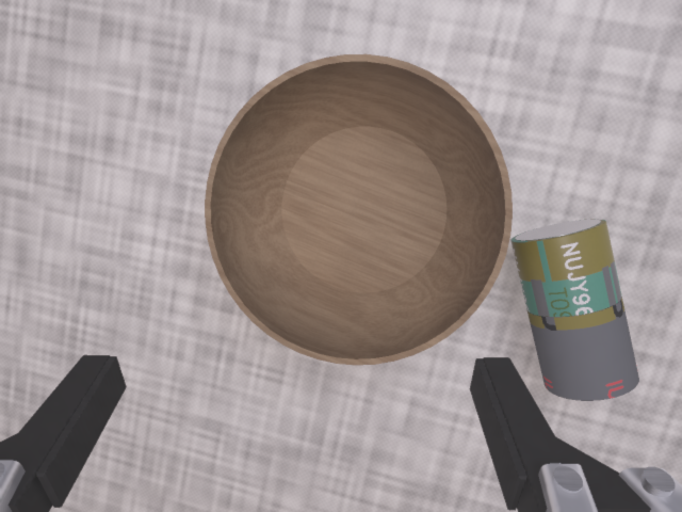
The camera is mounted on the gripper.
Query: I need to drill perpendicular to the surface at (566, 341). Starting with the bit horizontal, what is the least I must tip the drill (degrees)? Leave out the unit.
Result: 58
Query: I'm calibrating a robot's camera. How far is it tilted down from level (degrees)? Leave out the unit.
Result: 78
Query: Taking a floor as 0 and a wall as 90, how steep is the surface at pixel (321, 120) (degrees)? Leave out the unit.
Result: 52
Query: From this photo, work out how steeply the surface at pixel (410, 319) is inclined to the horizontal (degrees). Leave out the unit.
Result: 66
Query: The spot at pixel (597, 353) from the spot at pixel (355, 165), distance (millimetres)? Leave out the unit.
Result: 114
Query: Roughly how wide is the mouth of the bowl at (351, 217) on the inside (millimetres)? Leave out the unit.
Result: 101
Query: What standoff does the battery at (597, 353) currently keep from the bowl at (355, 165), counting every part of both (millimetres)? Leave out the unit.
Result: 11
